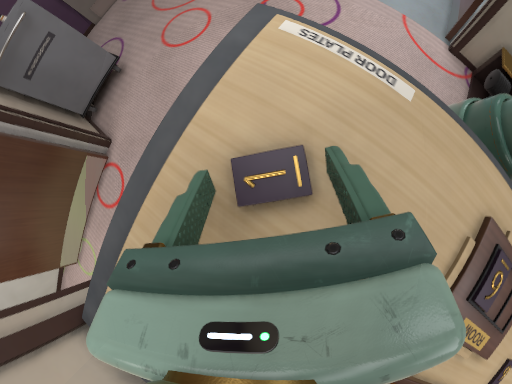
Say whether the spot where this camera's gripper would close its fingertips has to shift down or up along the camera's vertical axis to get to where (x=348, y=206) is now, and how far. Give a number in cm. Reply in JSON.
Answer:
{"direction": "down", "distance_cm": 2.3}

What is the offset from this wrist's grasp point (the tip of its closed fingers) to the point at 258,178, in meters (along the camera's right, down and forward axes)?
(-0.006, 0.005, 0.016)

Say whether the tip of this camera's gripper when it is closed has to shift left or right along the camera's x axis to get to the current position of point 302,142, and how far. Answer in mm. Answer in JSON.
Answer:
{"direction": "right", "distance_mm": 31}

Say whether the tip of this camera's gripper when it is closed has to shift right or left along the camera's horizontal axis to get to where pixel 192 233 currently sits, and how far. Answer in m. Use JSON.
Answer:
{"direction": "left", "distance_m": 0.043}

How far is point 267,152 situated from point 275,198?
0.037 metres

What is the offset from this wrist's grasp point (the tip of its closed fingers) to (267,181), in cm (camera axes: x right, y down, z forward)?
(0.1, 0.7, 1.7)

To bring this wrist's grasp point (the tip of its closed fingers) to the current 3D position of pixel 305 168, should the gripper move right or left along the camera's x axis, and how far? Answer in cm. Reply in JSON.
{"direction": "right", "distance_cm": 3.0}

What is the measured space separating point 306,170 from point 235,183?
0.057 meters

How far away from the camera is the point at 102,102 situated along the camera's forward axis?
130.3 centimetres

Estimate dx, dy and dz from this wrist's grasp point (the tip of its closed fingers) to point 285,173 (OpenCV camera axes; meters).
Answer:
(0.015, 0.001, 0.013)

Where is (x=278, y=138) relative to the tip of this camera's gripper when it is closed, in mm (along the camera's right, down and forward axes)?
(11, -29, 26)

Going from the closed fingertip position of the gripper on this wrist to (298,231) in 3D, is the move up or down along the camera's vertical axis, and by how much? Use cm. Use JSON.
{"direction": "down", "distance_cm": 4.8}

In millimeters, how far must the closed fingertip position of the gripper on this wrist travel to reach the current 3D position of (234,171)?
33

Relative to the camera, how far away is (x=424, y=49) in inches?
34.69

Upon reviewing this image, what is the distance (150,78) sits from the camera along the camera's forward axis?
121.4cm

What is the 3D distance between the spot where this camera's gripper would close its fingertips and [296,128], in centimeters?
5.1

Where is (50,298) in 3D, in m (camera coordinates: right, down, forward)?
(-0.365, 0.189, 0.227)

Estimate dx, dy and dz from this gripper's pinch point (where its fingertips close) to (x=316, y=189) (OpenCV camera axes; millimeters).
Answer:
(41, 14, 19)

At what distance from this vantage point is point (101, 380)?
0.177 m

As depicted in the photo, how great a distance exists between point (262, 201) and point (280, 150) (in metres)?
0.042
